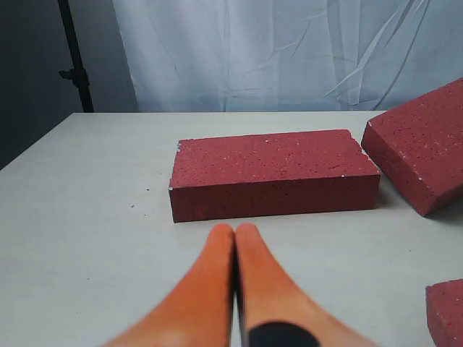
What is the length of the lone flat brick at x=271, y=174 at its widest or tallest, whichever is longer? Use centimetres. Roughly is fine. 23 centimetres
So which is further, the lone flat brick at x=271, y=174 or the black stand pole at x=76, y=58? The black stand pole
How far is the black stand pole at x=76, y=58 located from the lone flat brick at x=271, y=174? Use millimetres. 536 millimetres
